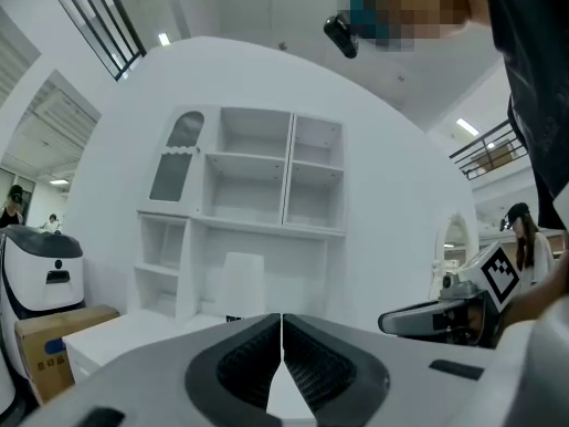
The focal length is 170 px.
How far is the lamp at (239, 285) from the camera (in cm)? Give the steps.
Physical size ≈ 12.2 cm
Edges: (221, 285), (264, 285)
Size in the image = 264 − 221 = 43 px
Depth = focal length × physical size / size in the image = 170 × 12.2 / 43 = 48.2 cm
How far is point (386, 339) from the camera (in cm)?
6.3
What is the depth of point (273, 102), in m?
1.03
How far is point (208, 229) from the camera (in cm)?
88.5
